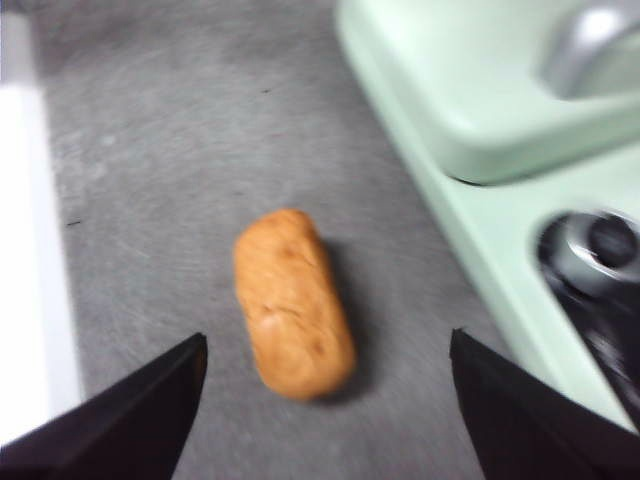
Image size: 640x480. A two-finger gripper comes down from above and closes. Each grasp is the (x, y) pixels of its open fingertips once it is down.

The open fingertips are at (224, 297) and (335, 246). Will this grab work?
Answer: Yes

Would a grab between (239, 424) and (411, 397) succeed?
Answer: No

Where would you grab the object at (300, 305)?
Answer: [[226, 328], [354, 291]]

